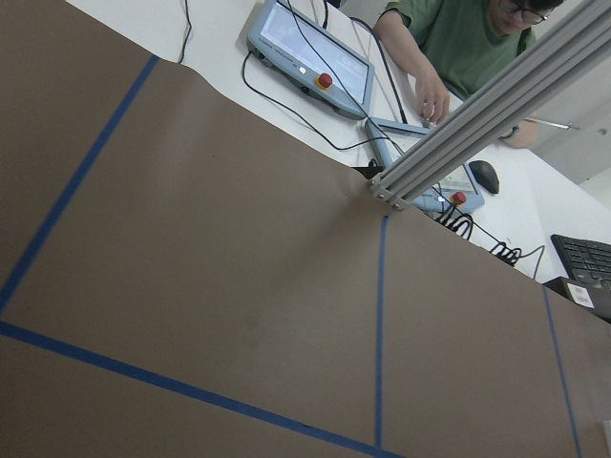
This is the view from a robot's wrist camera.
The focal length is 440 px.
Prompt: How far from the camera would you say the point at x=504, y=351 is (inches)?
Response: Roughly 27.8 inches.

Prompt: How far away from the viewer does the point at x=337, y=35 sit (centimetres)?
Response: Roughly 112.5 centimetres.

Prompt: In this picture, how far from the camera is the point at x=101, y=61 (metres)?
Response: Roughly 0.544 metres.

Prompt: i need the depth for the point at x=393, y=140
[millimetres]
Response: Roughly 973 millimetres.

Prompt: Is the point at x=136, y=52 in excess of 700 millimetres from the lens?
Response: No.

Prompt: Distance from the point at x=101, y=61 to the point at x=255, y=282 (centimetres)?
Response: Roughly 33.2 centimetres.

